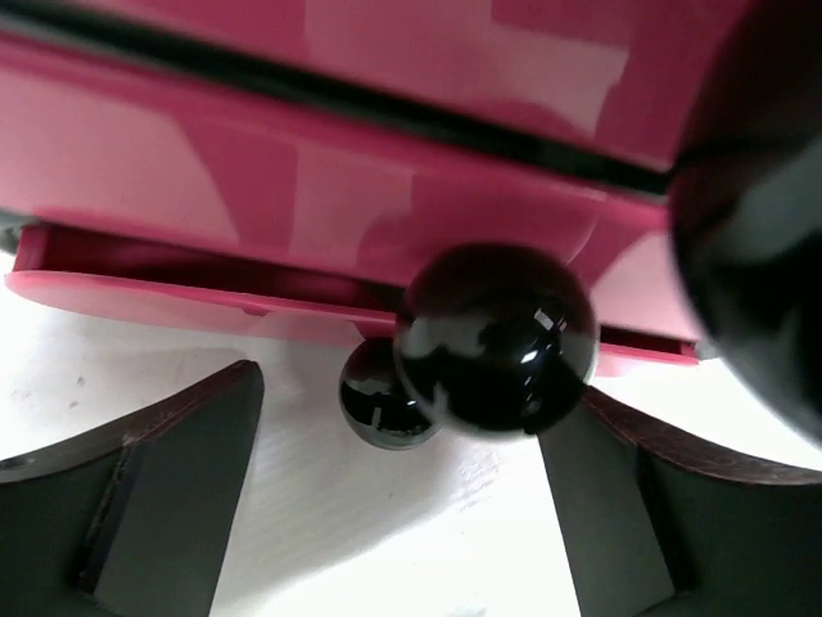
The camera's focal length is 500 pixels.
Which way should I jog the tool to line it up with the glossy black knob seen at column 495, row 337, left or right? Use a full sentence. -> To center on the glossy black knob seen at column 495, row 337, the arm must translate right.
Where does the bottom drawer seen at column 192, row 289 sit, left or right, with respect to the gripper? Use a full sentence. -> In this image, the bottom drawer seen at column 192, row 289 sits on the gripper's left.
